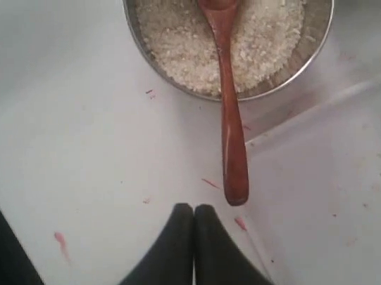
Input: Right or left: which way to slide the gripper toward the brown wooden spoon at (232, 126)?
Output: Right.
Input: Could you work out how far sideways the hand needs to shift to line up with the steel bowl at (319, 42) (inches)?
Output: Right 3.4 in.
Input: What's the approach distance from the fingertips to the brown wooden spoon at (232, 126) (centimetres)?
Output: About 10.1 cm.
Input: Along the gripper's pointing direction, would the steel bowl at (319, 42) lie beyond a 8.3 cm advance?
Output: Yes.
